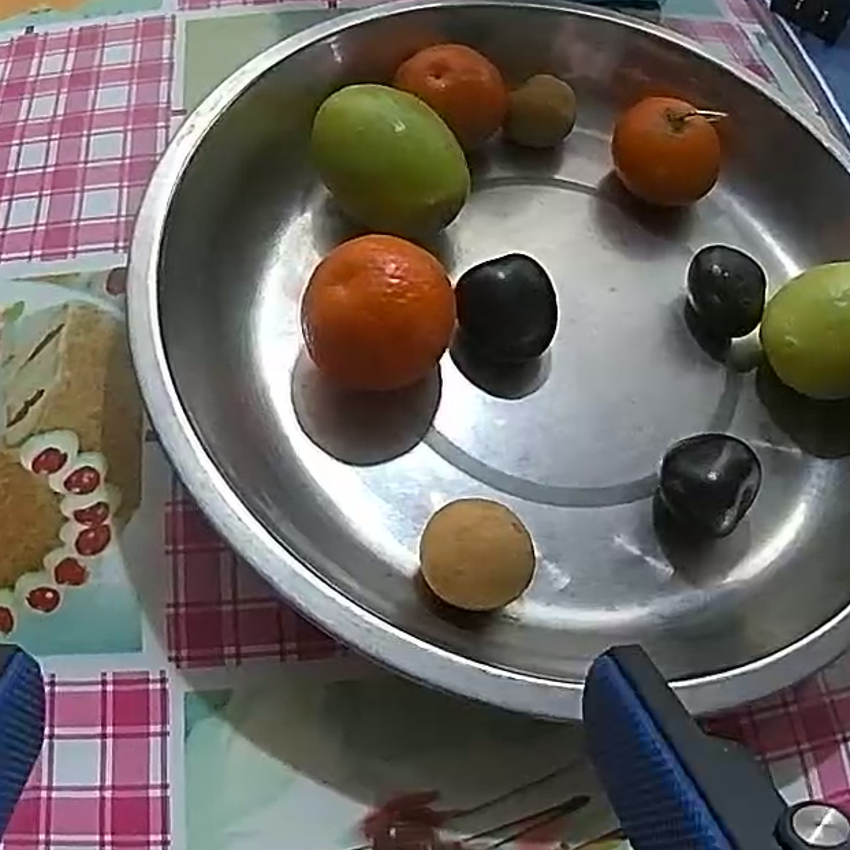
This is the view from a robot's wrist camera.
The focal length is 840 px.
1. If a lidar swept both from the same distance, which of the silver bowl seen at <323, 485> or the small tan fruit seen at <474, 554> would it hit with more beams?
the silver bowl
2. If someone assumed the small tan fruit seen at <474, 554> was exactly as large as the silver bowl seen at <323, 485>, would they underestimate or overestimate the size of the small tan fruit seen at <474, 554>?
overestimate
